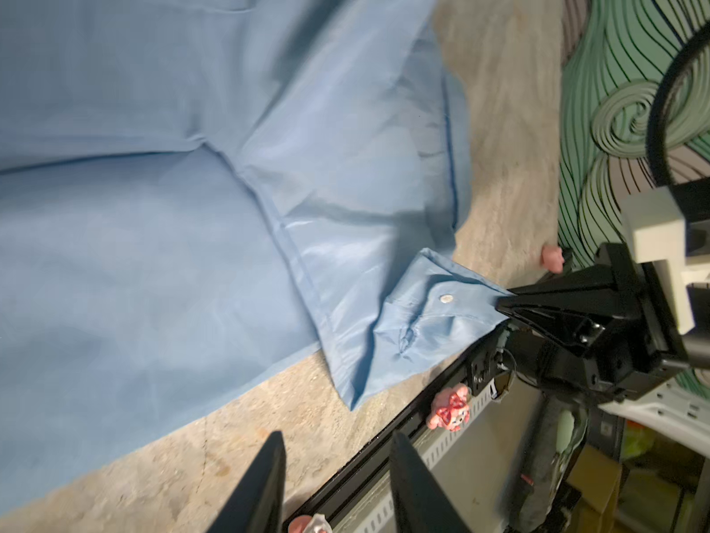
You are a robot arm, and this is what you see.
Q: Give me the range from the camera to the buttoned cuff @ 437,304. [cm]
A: 28.9 cm or so.
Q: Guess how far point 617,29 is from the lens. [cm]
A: Looks like 52.3 cm.
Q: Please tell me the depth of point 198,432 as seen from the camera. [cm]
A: That's 22.3 cm.
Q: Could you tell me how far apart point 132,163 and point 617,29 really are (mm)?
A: Around 728 mm.
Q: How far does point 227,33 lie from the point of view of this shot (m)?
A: The depth is 0.189 m.
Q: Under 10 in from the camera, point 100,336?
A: yep
